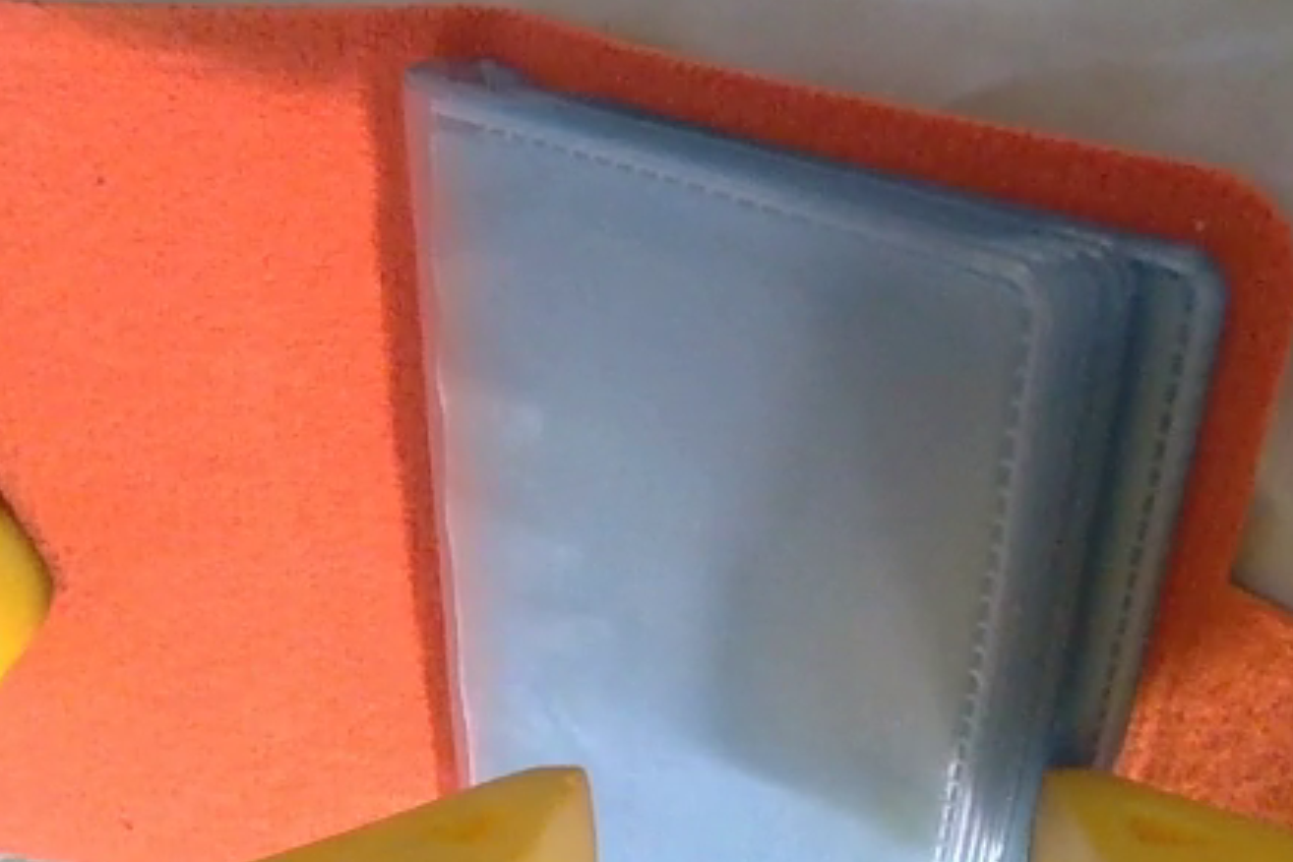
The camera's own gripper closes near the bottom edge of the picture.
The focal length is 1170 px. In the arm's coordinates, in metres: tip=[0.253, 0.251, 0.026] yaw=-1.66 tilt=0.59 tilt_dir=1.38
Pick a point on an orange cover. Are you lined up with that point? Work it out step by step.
Orange cover: pixel (140, 293)
Going straight down, the gripper lands at: (819, 820)
Gap right in the image ~ -0.067 m
Gap up in the image ~ 0.035 m
Image right, in the arm's axes = (cos(yaw), sin(yaw)) = (cos(-1.66), sin(-1.66)) = (-0.089, -0.996)
Image up, in the arm's axes = (-sin(yaw), cos(yaw)) = (0.996, -0.089)
Move = gap right * image right + gap up * image up = -0.067 * (-0.089, -0.996) + 0.035 * (0.996, -0.089) = (0.041, 0.064) m
Target = tip + move = (0.253, 0.251) + (0.041, 0.064) = (0.294, 0.315) m
Distance to move = sqrt(0.041**2 + 0.064**2) = 0.076 m
Lined up (within 0.02 m)? 0.076 >= 0.02, so no
